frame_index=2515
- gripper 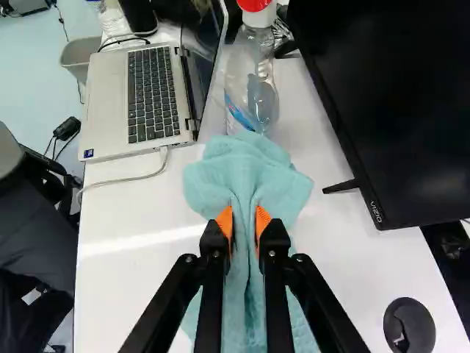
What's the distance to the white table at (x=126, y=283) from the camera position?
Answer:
27.3 cm
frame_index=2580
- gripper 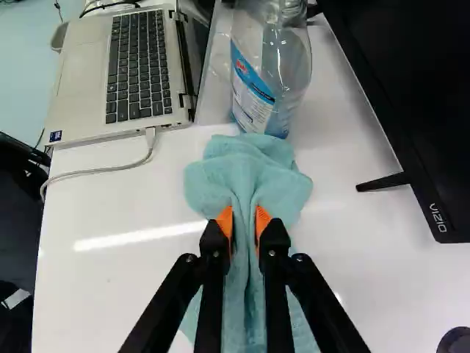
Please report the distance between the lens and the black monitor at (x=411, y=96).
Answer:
20.5 cm
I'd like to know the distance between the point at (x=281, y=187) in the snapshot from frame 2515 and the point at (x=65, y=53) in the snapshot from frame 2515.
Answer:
161.0 cm
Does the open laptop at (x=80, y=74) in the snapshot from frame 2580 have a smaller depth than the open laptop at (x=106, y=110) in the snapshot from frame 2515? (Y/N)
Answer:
Y
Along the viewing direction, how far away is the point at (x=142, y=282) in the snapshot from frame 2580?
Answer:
21.1 cm
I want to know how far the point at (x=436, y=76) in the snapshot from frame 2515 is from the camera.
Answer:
16.9 cm
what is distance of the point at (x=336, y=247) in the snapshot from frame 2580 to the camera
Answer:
23.1 cm
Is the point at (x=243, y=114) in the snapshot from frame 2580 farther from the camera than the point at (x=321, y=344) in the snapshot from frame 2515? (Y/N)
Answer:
Y
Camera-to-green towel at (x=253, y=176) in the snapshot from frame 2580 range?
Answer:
17.8 cm
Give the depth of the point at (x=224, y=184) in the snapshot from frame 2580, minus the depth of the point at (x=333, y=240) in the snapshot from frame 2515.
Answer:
-12.3 cm
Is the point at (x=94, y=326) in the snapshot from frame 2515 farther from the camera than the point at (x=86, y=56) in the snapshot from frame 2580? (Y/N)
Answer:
N
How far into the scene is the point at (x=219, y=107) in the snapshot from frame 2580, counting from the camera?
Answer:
30.1 cm
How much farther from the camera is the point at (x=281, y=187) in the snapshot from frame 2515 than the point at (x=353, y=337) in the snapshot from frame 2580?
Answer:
10.2 cm
